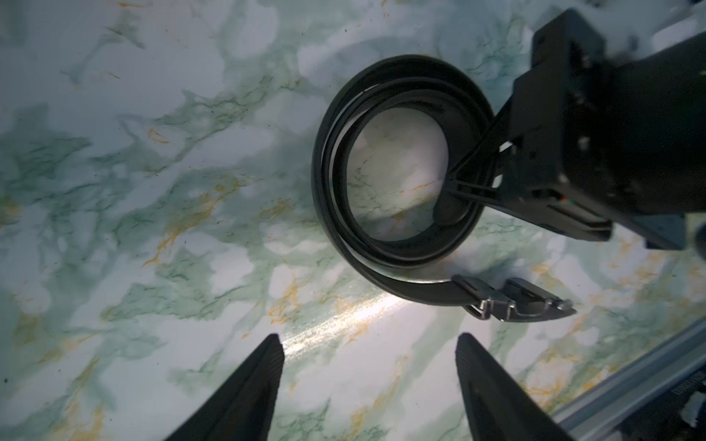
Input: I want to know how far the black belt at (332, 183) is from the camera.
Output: 162 mm, roughly.
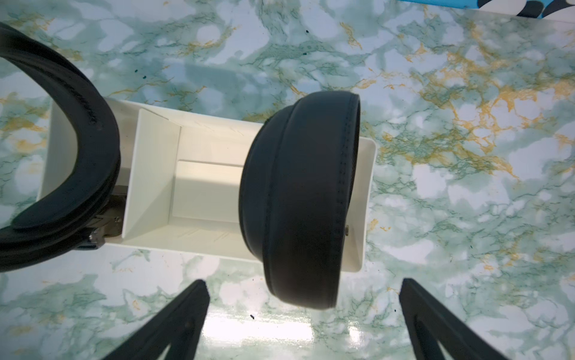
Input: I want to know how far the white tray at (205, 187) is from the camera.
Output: 244 mm, roughly.
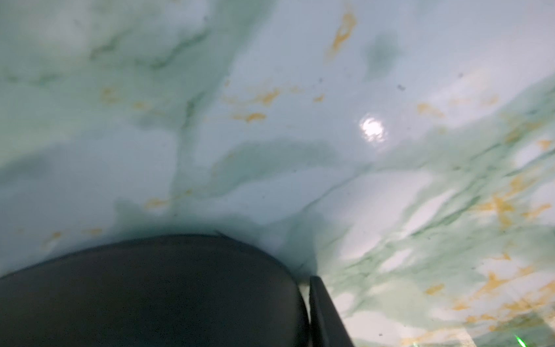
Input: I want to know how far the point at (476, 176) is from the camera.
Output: 76 mm, roughly.
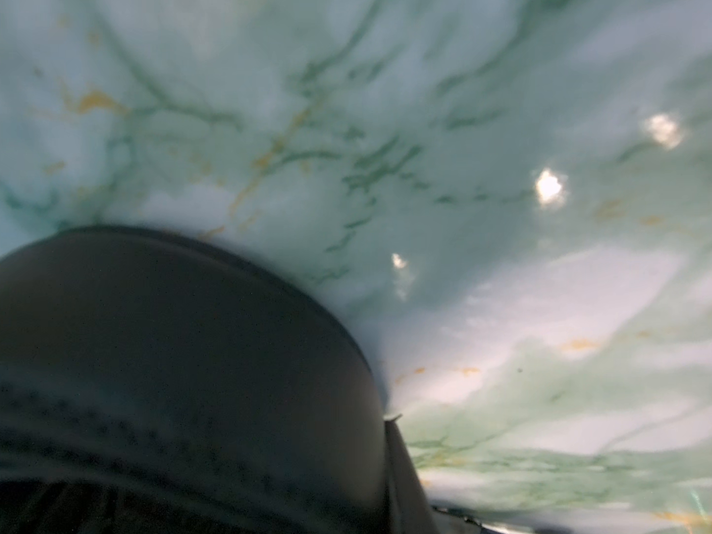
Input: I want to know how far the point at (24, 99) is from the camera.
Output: 55 mm, roughly.
